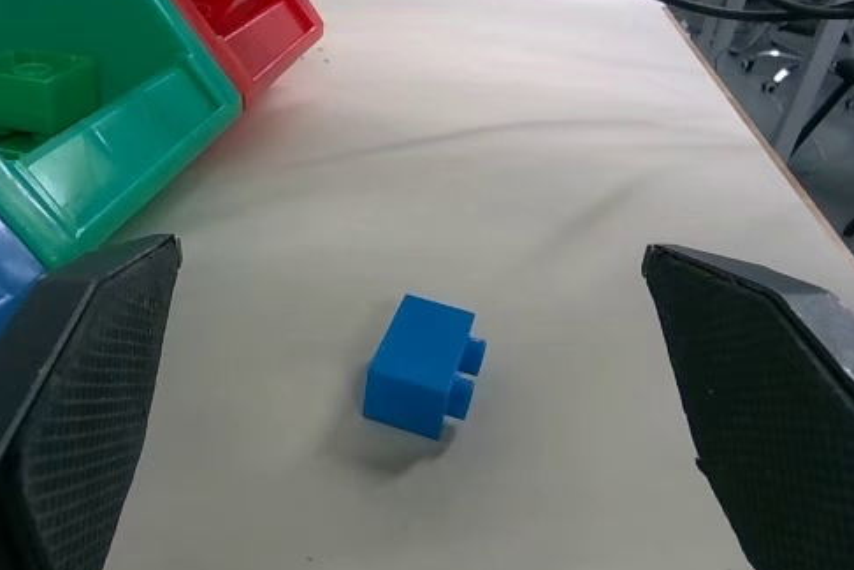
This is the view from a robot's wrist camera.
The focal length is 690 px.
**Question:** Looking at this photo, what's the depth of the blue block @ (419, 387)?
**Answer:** 0.153 m

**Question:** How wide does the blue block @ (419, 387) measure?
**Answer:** 0.023 m

